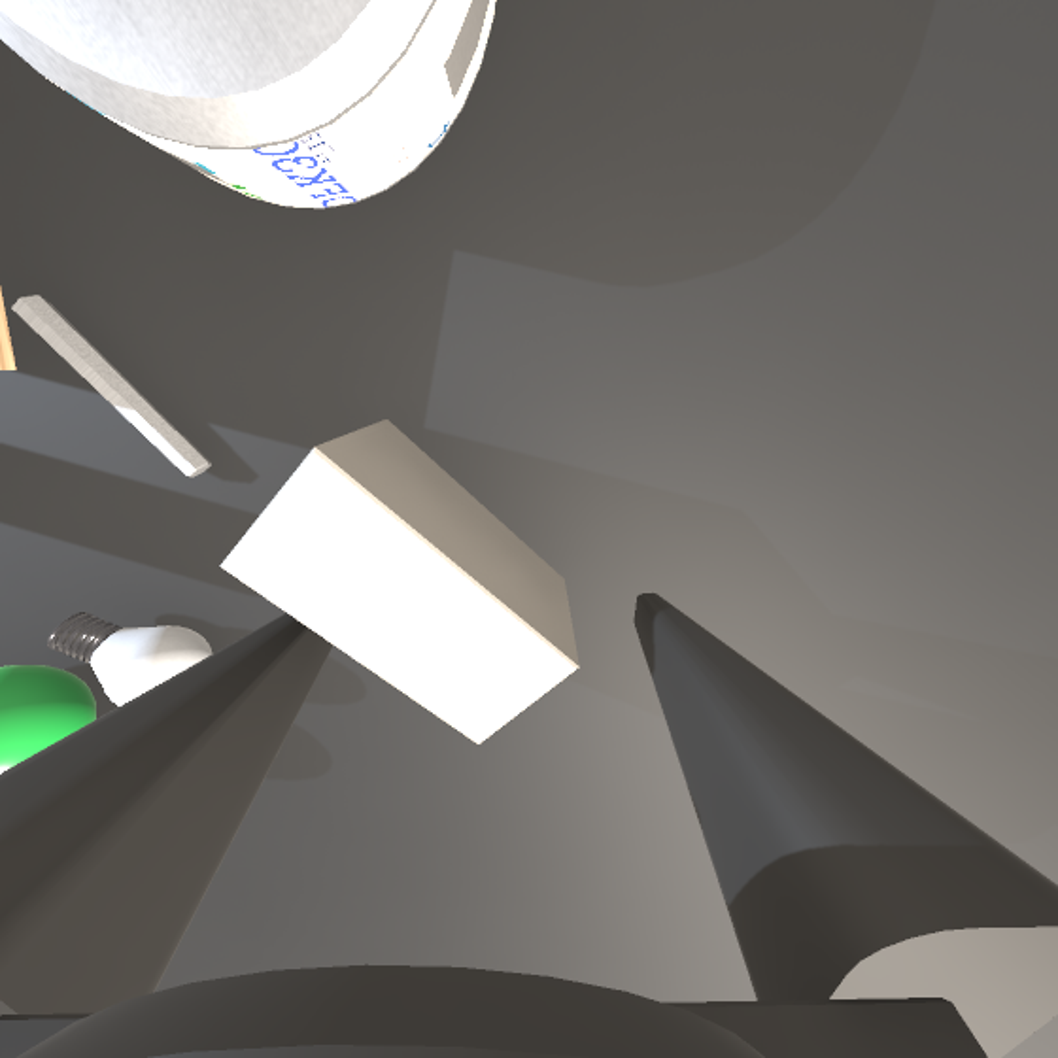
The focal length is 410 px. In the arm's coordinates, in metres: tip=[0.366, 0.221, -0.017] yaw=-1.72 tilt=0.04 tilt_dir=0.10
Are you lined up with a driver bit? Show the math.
Driver bit: at (110, 382)
Spot straight below the gripper: (492, 585)
Gap right in the image ≈ -0.093 m
Gap up in the image ≈ 0.061 m
Image right, in the arm's axes = (cos(yaw), sin(yaw)) = (cos(-1.72), sin(-1.72)) = (-0.149, -0.989)
Image up, in the arm's axes = (-sin(yaw), cos(yaw)) = (0.989, -0.149)
Move = gap right · image right + gap up · image up = -0.093 · (-0.149, -0.989) + 0.061 · (0.989, -0.149) = (0.074, 0.083) m
New position = tip + move = (0.366, 0.221) + (0.074, 0.083) = (0.440, 0.304) m
Length of the move = √(0.074² + 0.083²) = 0.111 m
Lined up (within 0.02 m)? 0.111 ≥ 0.02, so no
